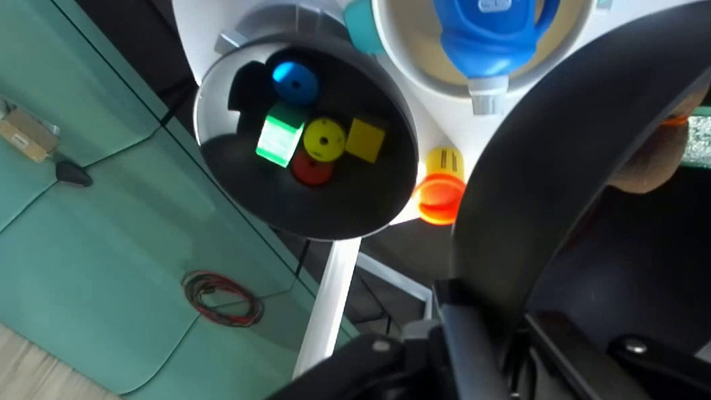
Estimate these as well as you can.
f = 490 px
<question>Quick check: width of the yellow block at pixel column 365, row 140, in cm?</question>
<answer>Something like 2.8cm.</answer>
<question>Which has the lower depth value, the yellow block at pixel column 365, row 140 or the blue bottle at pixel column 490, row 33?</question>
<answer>That's the blue bottle.</answer>
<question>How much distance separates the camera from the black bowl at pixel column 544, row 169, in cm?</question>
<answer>The camera is 12.2cm from the black bowl at pixel column 544, row 169.</answer>
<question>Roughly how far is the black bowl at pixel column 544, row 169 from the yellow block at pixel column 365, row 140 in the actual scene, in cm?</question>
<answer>It's about 29.8cm.</answer>
